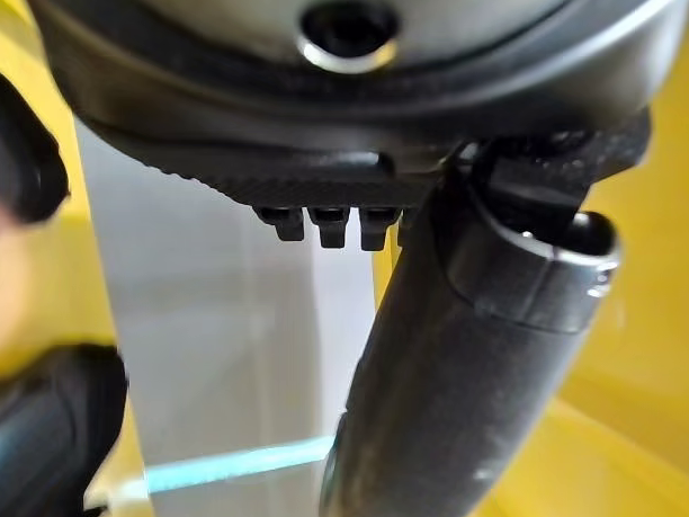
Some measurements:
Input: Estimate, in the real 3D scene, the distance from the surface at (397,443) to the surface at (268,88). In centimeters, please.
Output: 6.8 cm
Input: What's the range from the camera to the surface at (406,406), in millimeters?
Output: 65 mm
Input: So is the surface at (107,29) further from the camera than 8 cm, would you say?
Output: nope
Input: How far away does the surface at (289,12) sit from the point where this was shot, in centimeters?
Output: 4.4 cm
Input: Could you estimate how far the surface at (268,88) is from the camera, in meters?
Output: 0.048 m
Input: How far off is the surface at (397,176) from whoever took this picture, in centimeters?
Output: 6.5 cm
